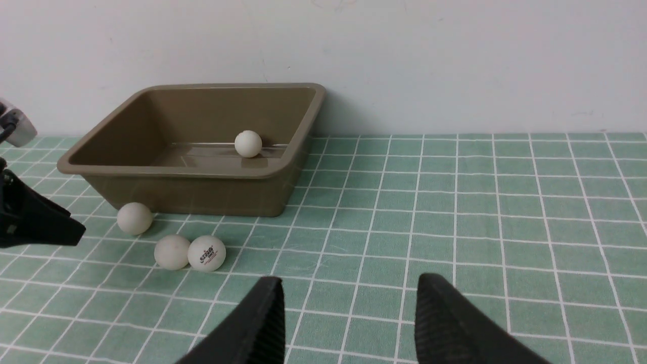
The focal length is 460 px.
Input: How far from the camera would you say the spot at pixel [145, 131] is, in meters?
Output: 0.704
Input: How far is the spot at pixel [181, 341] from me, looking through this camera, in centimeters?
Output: 44.5
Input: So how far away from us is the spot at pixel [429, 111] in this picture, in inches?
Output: 26.3
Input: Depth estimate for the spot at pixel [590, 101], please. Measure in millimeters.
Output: 610
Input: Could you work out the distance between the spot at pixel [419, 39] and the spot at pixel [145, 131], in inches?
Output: 16.8
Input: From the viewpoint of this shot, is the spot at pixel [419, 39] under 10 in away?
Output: nope
